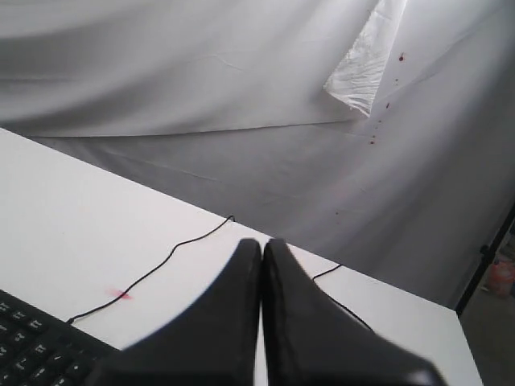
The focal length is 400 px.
fingertips to the keyboard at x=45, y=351 along approach axis (cm) = 17.9
Hand cam up/down from the gripper axis for the keyboard = down
the keyboard side-to-side offset from the gripper axis (cm; positive means right) = -18.6
